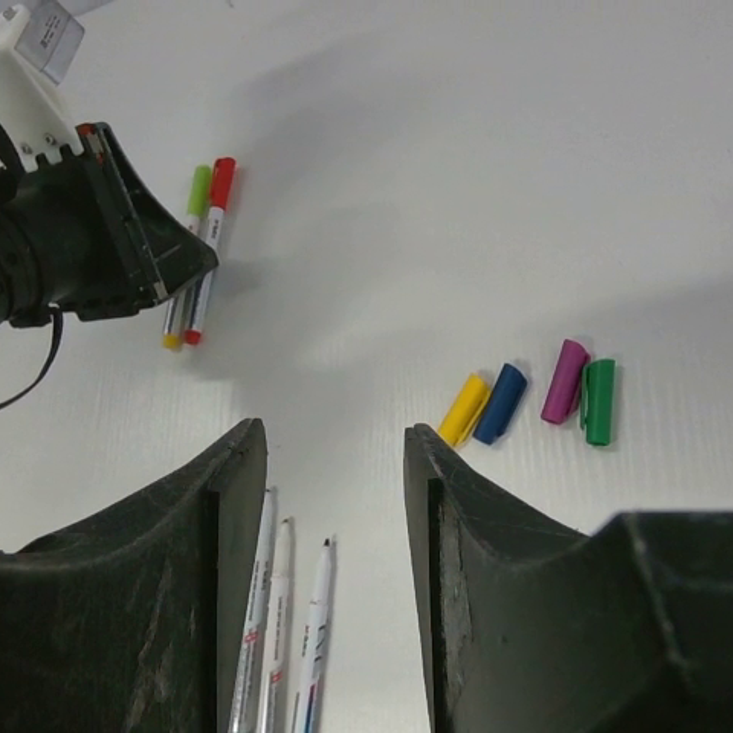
### From the camera's view, the space between the white pen at (x=313, y=640) and the light green cap at (x=202, y=174) lies on which side of the white pen at (x=313, y=640), left or right?
A) right B) left
B) left

### Which side of the white pen at (x=313, y=640) is the inner side, facing the light green cap at (x=202, y=174), in the image, left or right?
A) right B) left
B) left

### If a lamp at the camera lit two equally pale objects, which would get less light, the light green cap at (x=202, y=174) or the white pen at (x=313, y=640)?
A) the light green cap B) the white pen
A) the light green cap

### Which direction, right or left, do you sweep the blue pen cap at (x=510, y=385) to get it farther from the gripper, as the camera sees it?
A) left B) right
B) right

